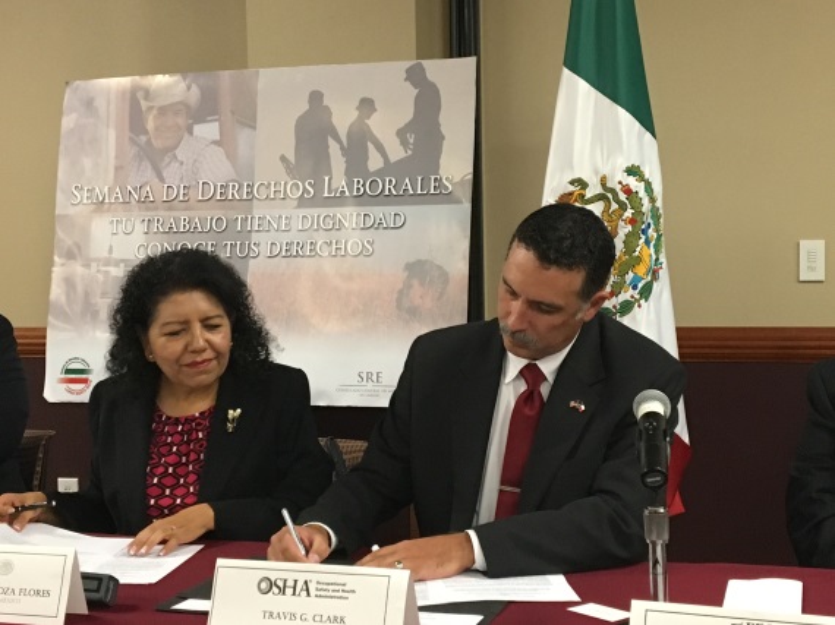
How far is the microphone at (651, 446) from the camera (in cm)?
156.6
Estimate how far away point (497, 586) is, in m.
1.93
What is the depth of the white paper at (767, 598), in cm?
183.8
